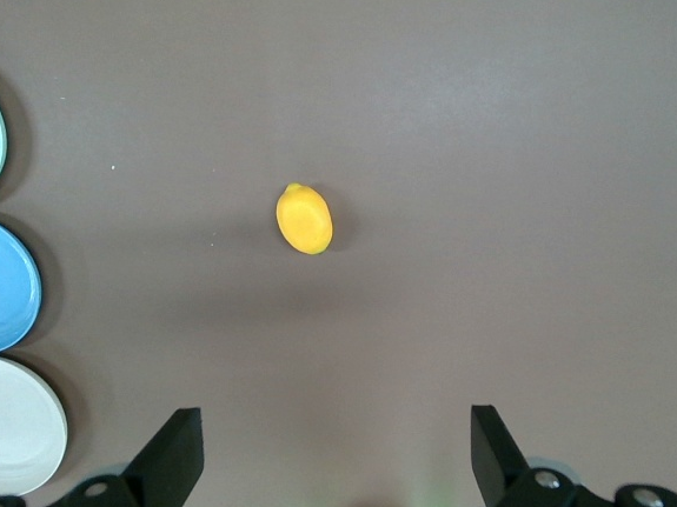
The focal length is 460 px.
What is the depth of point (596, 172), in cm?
56.6
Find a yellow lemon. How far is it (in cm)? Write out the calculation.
Location: (305, 220)
Edges: (304, 186), (304, 252)
Apparent span = 252 - 186 = 66 px
Physical span ~ 8.0 cm
Distance from the camera = focal length * physical span / apparent span = 460 * 8.0 / 66 = 55.8 cm
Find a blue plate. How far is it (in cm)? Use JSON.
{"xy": [14, 287], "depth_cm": 60.7}
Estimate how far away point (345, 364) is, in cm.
63.1
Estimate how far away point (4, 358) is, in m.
0.641
